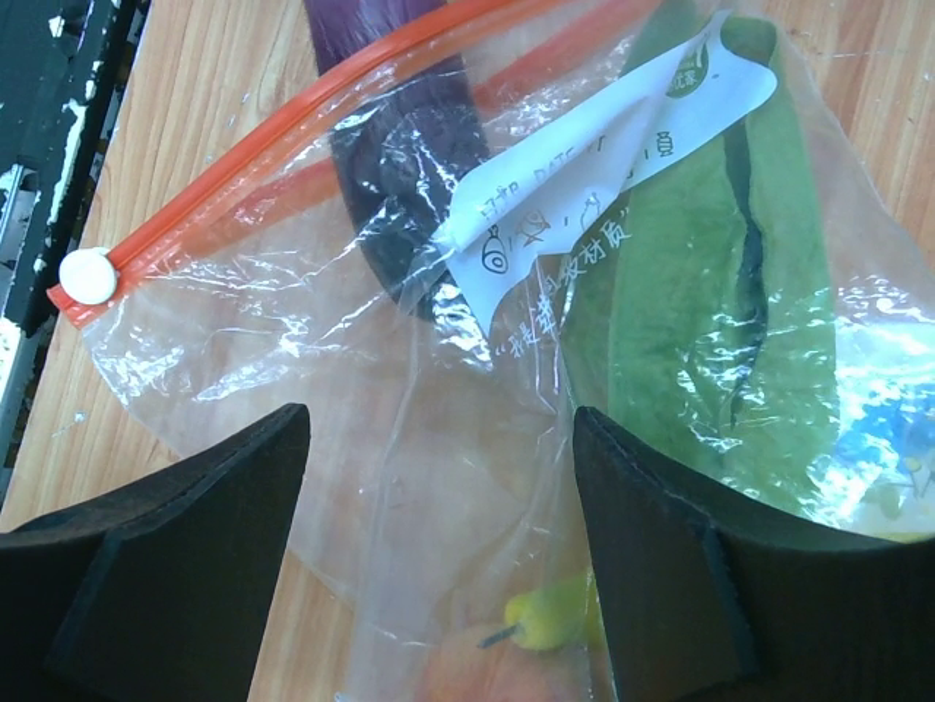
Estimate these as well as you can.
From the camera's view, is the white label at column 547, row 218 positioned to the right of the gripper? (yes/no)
Yes
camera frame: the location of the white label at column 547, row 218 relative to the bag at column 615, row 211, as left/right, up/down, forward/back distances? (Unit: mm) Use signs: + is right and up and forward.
(-22, -4, -9)
